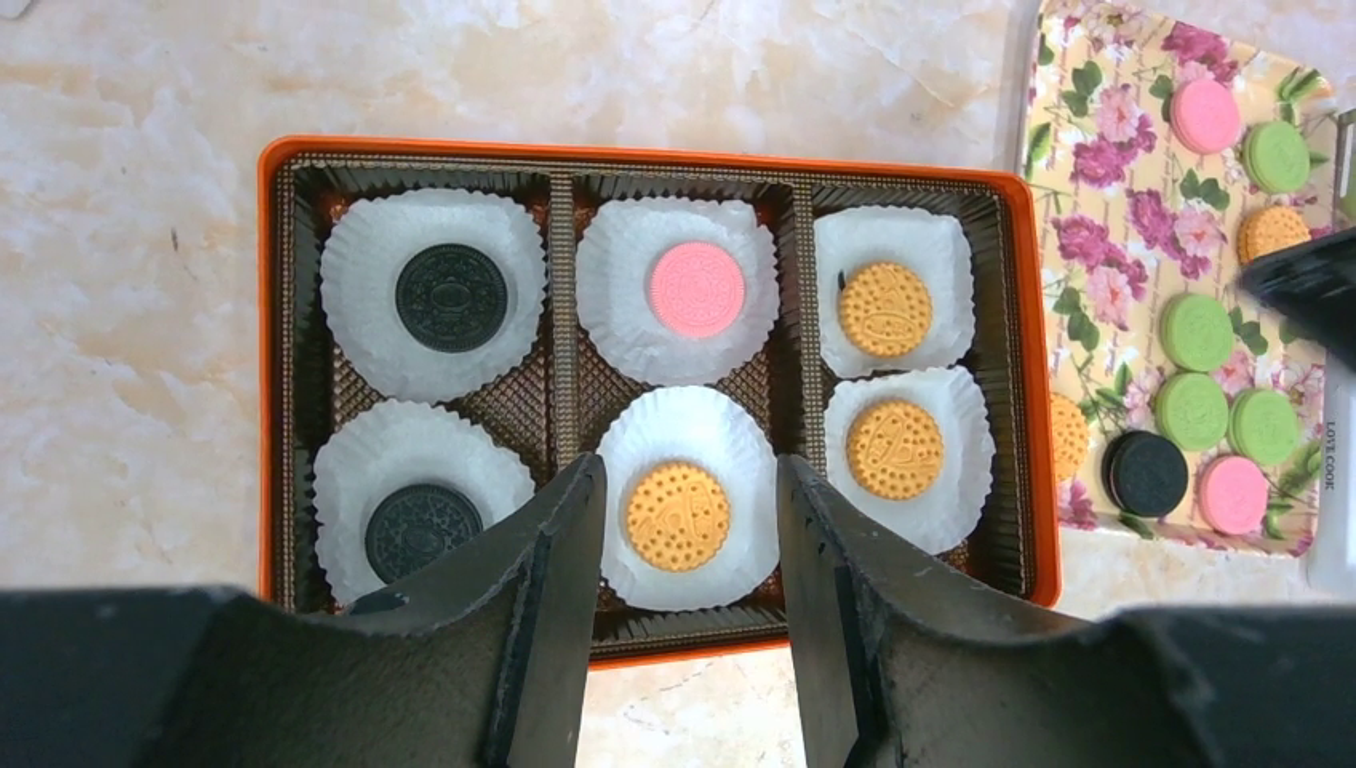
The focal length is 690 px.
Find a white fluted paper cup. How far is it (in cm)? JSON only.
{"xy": [362, 344], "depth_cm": 28.1}
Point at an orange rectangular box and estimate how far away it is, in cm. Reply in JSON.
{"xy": [638, 154], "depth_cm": 27.6}
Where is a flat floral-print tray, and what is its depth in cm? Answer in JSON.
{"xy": [1104, 208], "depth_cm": 38.8}
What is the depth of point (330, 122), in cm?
30.3
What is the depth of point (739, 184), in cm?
30.0
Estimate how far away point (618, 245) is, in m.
0.311
